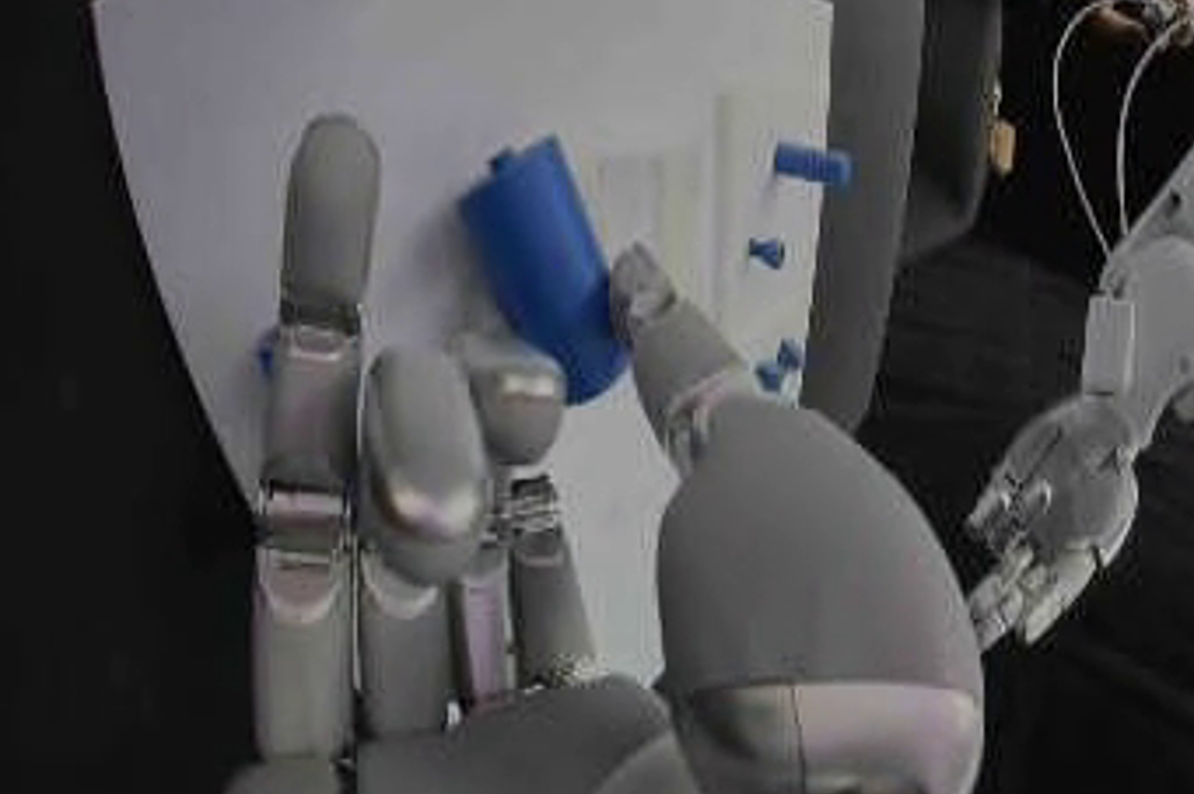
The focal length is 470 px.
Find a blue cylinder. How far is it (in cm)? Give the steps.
Position in the image: (544, 271)
Edge pixels: (490, 297), (602, 256)
Span in the image = √((602 − 490)² + (297 − 256)²) = 119 px
True span ≈ 3.3 cm
Distance = focal length × true span ÷ span in the image = 470 × 3.3 ÷ 119 = 13.0 cm
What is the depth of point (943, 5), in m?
0.88
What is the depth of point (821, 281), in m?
0.39
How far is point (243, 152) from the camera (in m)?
0.09
